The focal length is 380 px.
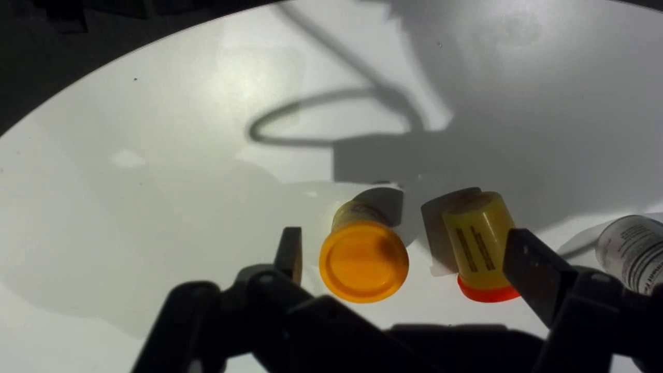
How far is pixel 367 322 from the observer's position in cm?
9.0

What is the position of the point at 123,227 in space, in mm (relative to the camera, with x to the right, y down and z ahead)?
(-150, 27, 272)

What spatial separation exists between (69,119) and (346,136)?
0.179 meters

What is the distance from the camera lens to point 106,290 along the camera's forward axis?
11.48 inches

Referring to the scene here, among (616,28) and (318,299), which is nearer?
(318,299)

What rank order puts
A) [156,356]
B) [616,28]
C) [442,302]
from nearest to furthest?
[156,356]
[616,28]
[442,302]

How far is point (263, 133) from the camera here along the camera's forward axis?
245mm

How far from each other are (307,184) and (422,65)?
4.11 inches

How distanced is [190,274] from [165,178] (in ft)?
0.249

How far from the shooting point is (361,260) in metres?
0.215

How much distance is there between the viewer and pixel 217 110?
0.241m

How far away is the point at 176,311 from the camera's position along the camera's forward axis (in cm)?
9.8

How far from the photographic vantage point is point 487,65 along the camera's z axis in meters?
0.227

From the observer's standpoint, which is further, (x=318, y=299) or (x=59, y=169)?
(x=59, y=169)

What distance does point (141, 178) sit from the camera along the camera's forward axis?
0.259m

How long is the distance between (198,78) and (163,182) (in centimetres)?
7.5

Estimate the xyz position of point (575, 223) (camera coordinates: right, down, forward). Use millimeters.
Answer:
(167, 24, 262)

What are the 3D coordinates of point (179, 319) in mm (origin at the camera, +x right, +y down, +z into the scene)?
(-39, 33, 96)

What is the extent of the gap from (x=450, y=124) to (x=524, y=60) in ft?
0.181

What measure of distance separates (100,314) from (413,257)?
24.8cm

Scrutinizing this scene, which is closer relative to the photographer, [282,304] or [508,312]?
[282,304]

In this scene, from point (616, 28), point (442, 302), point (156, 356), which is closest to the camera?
point (156, 356)

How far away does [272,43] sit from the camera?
22.6 centimetres
